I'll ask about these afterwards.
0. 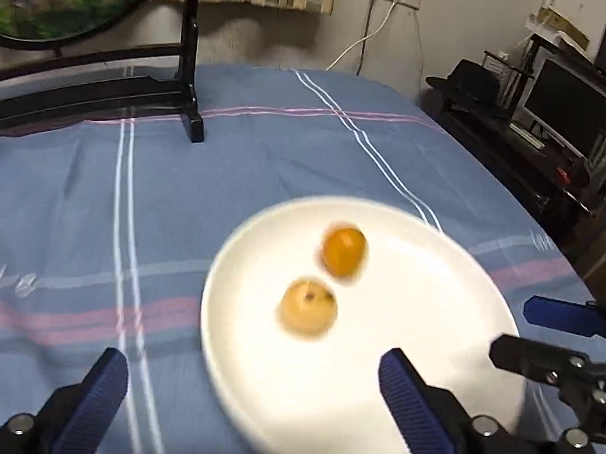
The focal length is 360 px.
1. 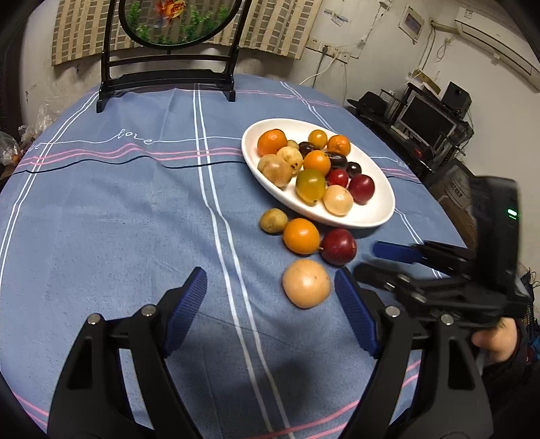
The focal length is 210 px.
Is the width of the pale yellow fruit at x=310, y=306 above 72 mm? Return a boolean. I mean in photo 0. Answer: false
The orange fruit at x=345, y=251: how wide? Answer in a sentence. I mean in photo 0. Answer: My estimate is 36 mm.
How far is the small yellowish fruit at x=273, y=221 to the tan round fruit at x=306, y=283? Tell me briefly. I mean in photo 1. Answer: About 74 mm, straight-line.
